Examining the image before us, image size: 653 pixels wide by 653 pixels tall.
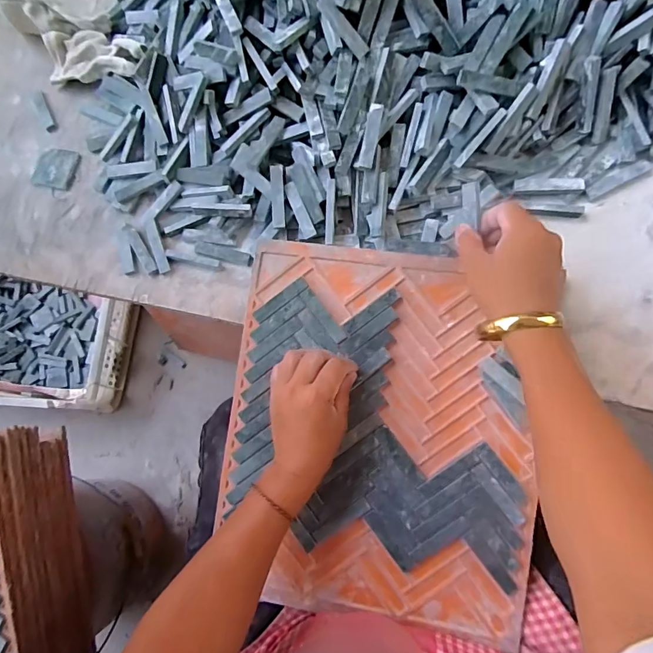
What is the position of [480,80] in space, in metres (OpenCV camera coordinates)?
(0.138, -0.223, 0.442)

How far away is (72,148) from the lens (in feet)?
1.661

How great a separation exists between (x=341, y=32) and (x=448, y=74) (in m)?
0.111

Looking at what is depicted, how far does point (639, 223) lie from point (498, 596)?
0.375 metres

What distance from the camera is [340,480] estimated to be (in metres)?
0.432

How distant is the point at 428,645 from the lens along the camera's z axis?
36.7 cm

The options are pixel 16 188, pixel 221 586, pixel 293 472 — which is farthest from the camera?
pixel 16 188

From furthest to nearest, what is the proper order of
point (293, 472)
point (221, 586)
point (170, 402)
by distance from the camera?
point (170, 402) > point (293, 472) > point (221, 586)

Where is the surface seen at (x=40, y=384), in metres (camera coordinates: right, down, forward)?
(-0.553, 0.111, 0.814)

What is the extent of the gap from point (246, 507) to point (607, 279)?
392 millimetres

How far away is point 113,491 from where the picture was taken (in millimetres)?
757

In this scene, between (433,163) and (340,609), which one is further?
(433,163)

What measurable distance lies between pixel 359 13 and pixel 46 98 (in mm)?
371

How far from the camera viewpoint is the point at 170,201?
488mm

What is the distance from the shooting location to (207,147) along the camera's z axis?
0.492 meters

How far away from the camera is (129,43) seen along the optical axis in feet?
1.625

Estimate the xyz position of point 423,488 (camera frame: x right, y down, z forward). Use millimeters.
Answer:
(90, 153, 425)

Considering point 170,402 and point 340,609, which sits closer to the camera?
point 340,609

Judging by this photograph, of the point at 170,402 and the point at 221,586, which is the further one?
the point at 170,402

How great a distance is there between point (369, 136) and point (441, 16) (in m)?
0.123

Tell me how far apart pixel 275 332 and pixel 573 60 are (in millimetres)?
366

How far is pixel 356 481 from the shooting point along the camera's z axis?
432 millimetres

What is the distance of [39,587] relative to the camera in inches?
16.81
